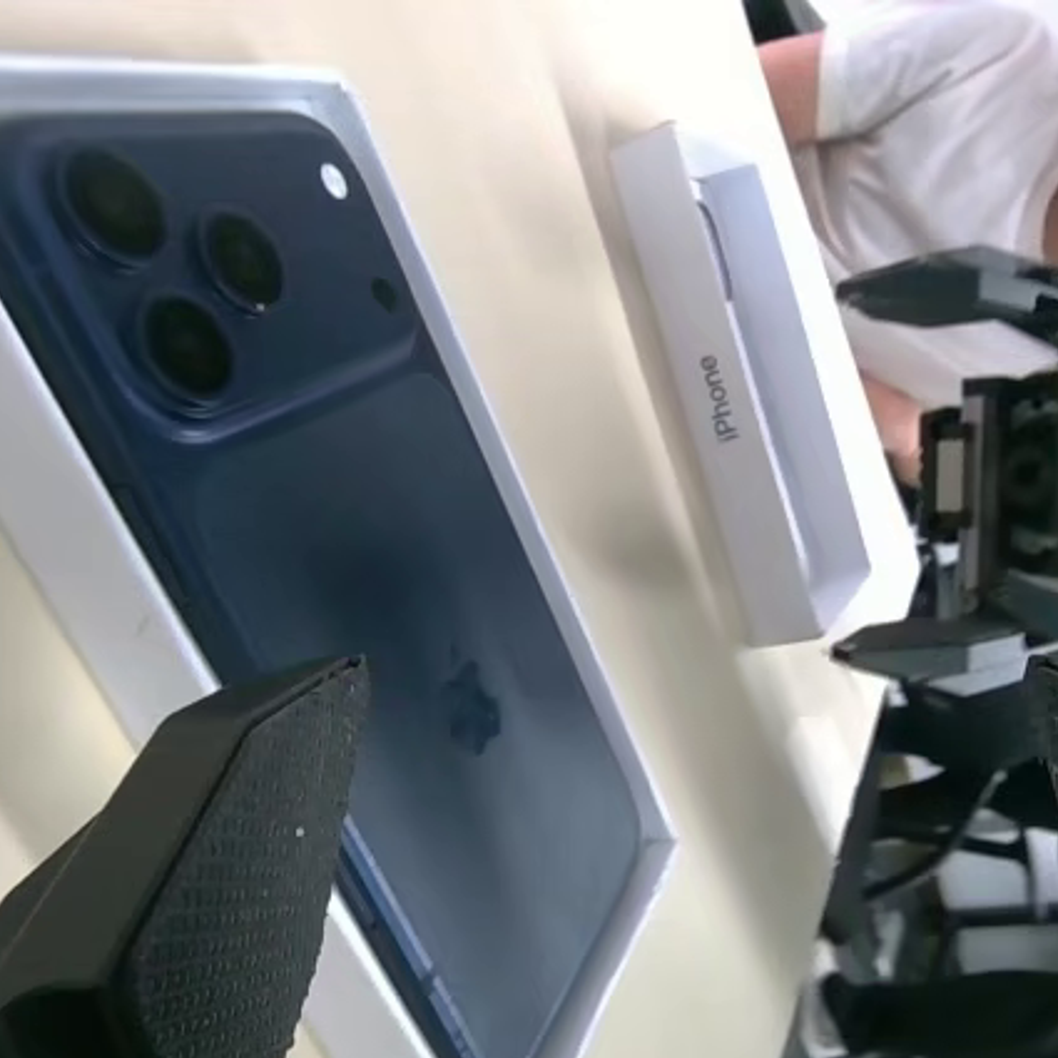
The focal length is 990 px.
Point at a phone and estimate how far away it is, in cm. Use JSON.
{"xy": [192, 267], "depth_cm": 13.9}
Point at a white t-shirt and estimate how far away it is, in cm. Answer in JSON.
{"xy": [962, 110], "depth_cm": 86.8}
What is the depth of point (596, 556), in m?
0.267
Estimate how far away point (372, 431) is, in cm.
16.9
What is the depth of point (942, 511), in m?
0.258
